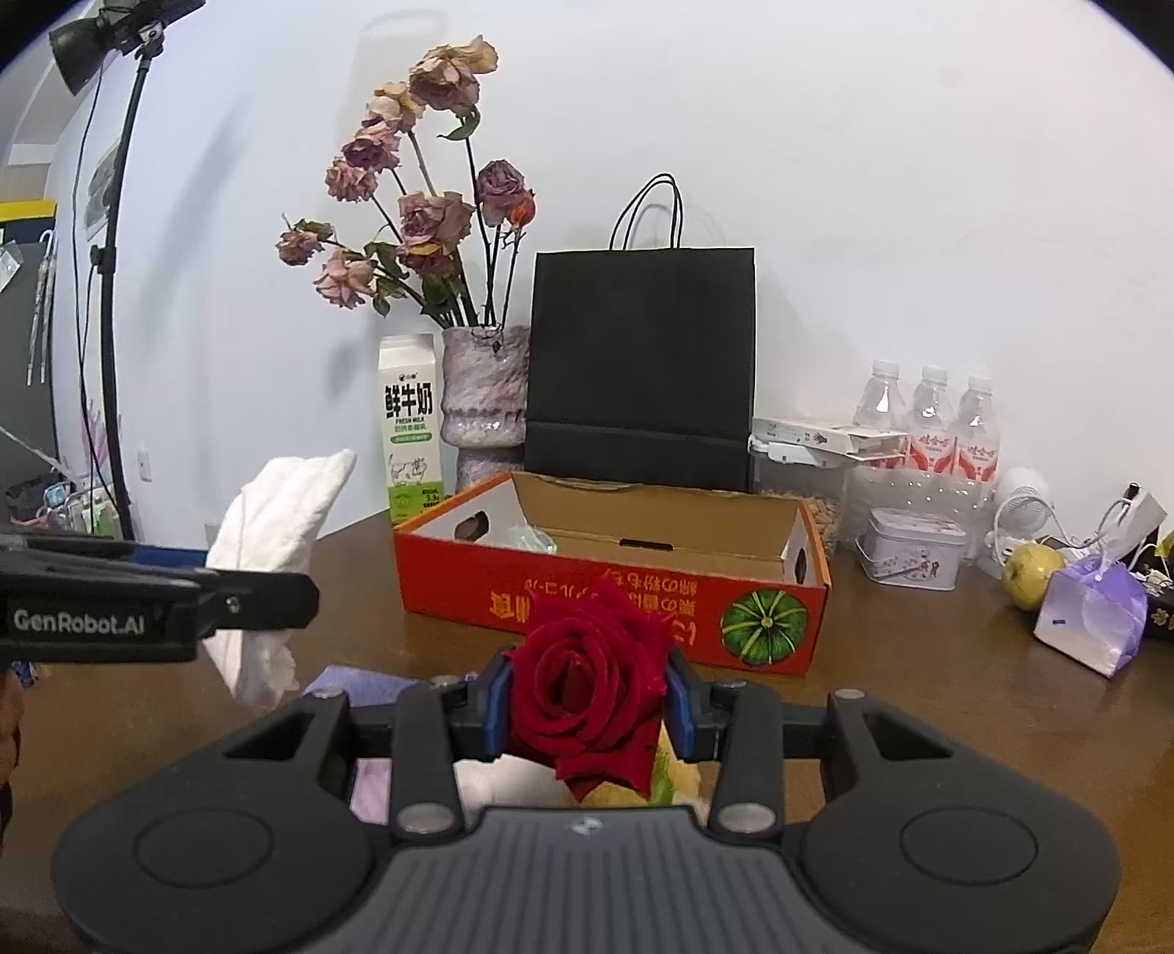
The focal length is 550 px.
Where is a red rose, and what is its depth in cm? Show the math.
Position in the image: (593, 657)
Endpoints: (512, 677), (662, 698)
Span in the image = √((662 - 512)² + (698 - 677)²) = 151 px
Real span ≈ 3.4 cm
Distance from the camera = focal length · real span / span in the image = 550 · 3.4 / 151 = 12.4 cm
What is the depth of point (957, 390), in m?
0.52
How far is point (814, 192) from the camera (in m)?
0.52
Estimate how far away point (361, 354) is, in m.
0.81
